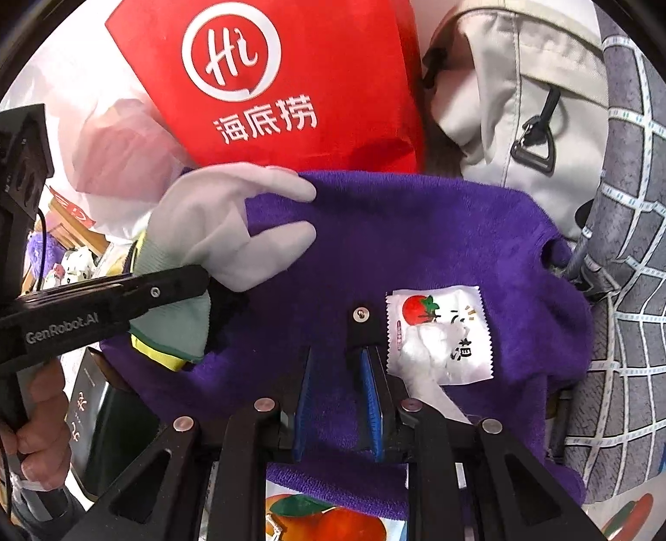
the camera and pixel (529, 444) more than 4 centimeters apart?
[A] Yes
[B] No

A

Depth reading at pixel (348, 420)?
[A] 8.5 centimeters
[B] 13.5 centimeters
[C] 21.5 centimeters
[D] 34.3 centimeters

B

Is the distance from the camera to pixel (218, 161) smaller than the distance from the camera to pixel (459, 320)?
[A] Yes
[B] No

B

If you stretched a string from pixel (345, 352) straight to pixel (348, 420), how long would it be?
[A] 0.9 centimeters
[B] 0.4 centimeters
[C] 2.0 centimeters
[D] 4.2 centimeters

D

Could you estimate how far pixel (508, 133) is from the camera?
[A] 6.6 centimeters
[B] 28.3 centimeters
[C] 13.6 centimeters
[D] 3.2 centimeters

C

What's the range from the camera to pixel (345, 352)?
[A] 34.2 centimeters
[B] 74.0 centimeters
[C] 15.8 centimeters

C

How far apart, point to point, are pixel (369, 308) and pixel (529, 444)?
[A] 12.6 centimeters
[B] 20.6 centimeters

A

